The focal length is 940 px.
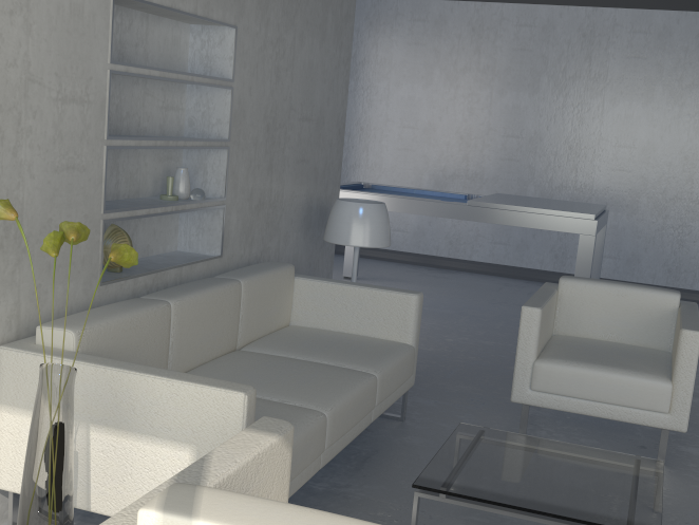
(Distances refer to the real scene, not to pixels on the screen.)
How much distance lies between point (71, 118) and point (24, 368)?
0.81 meters

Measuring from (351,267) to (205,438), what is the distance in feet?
17.8

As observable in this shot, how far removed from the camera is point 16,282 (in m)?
2.81

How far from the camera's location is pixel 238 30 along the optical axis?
13.1 ft

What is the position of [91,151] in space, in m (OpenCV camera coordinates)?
(-0.85, -0.36, 3.09)

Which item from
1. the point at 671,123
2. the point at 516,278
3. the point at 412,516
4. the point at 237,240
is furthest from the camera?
the point at 516,278

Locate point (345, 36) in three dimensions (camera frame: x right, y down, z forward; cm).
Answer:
(-2, -126, 523)

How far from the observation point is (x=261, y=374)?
3429mm

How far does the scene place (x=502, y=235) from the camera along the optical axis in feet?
28.9

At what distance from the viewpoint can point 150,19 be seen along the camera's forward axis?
12.2 ft

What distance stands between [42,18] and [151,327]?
1032 millimetres

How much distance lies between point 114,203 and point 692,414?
121 inches

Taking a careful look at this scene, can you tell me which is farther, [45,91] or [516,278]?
[516,278]

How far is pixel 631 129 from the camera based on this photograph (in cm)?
832

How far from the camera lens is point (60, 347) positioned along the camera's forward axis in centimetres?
275

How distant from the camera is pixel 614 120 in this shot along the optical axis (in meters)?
8.36

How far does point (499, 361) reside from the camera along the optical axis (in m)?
5.53

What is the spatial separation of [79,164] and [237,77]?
117cm

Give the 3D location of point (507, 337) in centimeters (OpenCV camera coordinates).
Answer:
(105, 50, 622)

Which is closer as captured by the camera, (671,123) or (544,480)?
(544,480)

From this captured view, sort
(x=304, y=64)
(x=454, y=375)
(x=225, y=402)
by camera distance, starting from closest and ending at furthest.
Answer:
(x=225, y=402) < (x=304, y=64) < (x=454, y=375)

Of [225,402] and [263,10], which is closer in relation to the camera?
[225,402]

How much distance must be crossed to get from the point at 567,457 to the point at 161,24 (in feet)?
7.60
